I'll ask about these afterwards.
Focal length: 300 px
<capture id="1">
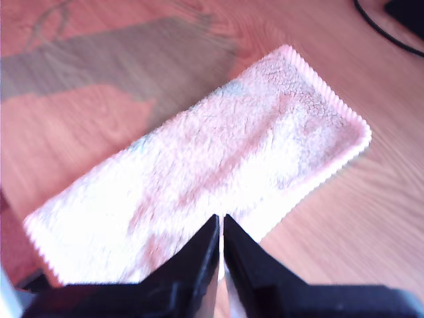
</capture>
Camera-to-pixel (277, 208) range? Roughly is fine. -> 243 millimeters
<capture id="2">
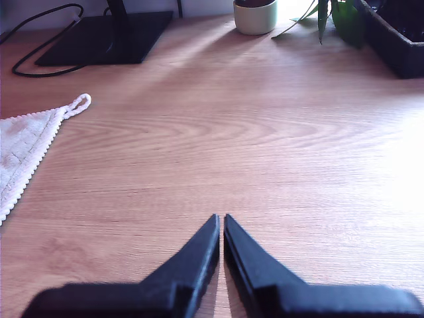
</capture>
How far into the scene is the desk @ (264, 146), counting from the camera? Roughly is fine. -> 257 millimeters
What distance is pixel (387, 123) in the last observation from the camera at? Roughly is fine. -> 258 millimeters
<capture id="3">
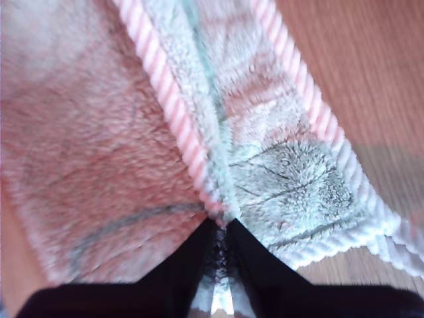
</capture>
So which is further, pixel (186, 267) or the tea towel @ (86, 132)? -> the tea towel @ (86, 132)
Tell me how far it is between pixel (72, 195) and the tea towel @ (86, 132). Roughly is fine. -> 31 millimeters
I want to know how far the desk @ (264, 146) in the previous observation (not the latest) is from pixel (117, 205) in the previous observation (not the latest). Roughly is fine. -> 129 millimeters
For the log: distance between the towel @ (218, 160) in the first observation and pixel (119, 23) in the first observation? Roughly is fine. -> 215 millimeters
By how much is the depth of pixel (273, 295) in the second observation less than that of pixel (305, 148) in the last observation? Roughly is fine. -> 80 millimeters
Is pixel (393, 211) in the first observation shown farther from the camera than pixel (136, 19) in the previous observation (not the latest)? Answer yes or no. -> no
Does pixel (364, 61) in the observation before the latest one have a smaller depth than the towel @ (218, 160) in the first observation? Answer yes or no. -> no
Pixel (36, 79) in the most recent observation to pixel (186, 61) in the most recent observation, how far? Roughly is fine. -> 70 millimeters
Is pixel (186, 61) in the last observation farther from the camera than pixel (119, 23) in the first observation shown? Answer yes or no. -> no
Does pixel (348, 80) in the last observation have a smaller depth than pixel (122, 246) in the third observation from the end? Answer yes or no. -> yes
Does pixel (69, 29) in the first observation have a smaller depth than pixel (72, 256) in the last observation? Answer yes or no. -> no
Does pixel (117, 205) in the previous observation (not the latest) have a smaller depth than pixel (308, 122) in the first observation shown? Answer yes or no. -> yes
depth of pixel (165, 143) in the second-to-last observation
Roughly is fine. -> 274 millimeters
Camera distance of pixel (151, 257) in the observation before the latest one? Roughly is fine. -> 200 millimeters
